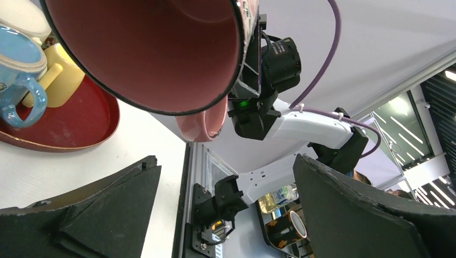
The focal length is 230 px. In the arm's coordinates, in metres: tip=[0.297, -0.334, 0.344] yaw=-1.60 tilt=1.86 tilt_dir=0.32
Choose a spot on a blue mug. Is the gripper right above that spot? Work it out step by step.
Blue mug: pixel (18, 64)
Spot straight below the gripper: below the image
Error right in the image ≈ -0.206 m
Error up in the image ≈ 0.178 m
Image right, in the arm's axes = (cos(yaw), sin(yaw)) = (cos(-1.60), sin(-1.60)) = (-0.029, -1.000)
Image up, in the arm's axes = (-sin(yaw), cos(yaw)) = (1.000, -0.029)
Move = error right * image right + error up * image up = -0.206 * (-0.029, -1.000) + 0.178 * (1.000, -0.029) = (0.184, 0.201) m
Goal = tip + move = (0.297, -0.334) + (0.184, 0.201) = (0.481, -0.133) m
Length of the move = sqrt(0.184^2 + 0.201^2) = 0.273 m
Lined up (within 0.02 m)? 0.273 >= 0.02, so no
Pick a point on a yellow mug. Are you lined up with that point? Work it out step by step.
Yellow mug: pixel (56, 75)
Spot straight below the gripper: below the image
Error right in the image ≈ -0.195 m
Error up in the image ≈ 0.255 m
Image right, in the arm's axes = (cos(yaw), sin(yaw)) = (cos(-1.60), sin(-1.60)) = (-0.029, -1.000)
Image up, in the arm's axes = (-sin(yaw), cos(yaw)) = (1.000, -0.029)
Move = error right * image right + error up * image up = -0.195 * (-0.029, -1.000) + 0.255 * (1.000, -0.029) = (0.261, 0.188) m
Goal = tip + move = (0.297, -0.334) + (0.261, 0.188) = (0.558, -0.146) m
Length of the move = sqrt(0.261^2 + 0.188^2) = 0.322 m
Lined up (within 0.02 m)? 0.322 >= 0.02, so no
